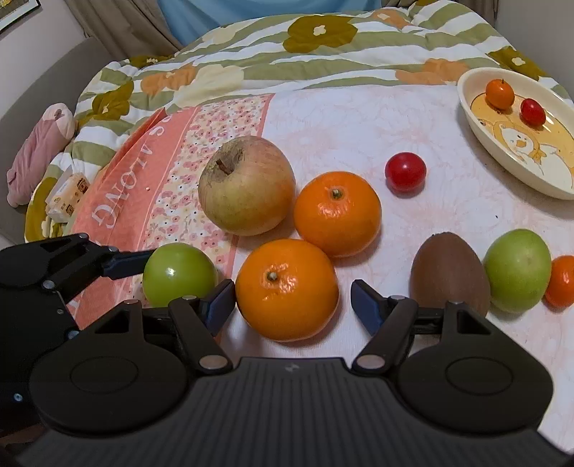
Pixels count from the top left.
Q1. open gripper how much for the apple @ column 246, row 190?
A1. 0.07 m

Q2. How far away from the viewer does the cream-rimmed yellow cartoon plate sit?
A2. 0.20 m

